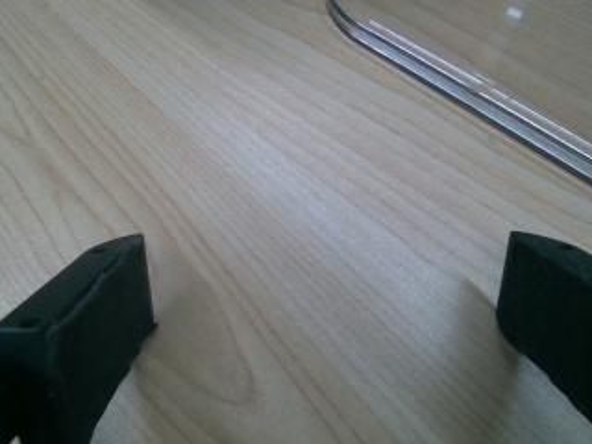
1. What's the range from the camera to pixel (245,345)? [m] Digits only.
0.097
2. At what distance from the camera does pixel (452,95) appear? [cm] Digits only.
13.5
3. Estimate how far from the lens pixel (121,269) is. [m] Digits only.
0.071
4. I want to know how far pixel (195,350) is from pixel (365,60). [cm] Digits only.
11.1
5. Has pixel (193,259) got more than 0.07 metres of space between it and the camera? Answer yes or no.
yes
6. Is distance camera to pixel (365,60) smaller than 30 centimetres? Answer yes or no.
yes
